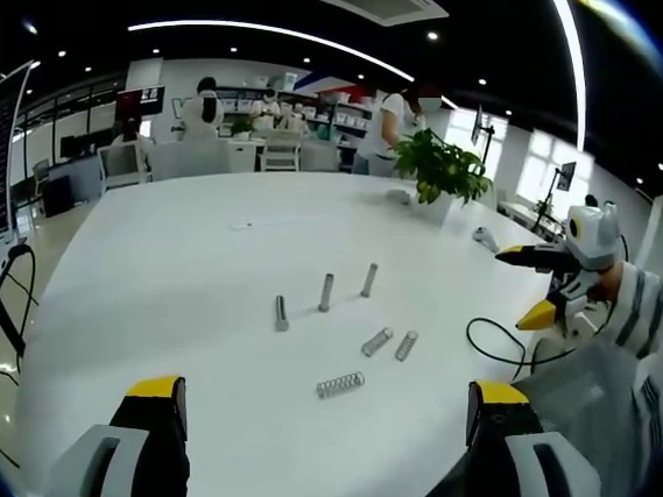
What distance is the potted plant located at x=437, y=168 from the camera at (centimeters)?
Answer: 75.7
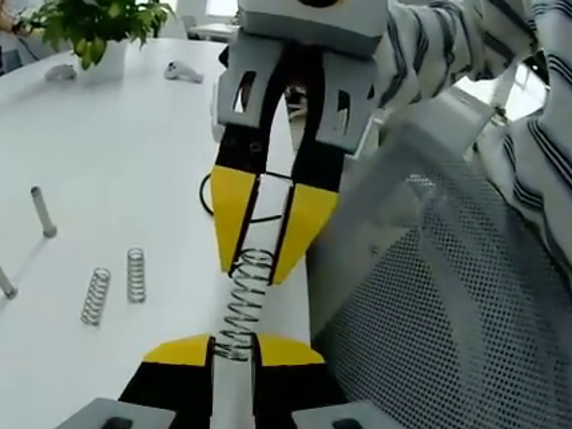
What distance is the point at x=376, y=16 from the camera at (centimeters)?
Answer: 10.6
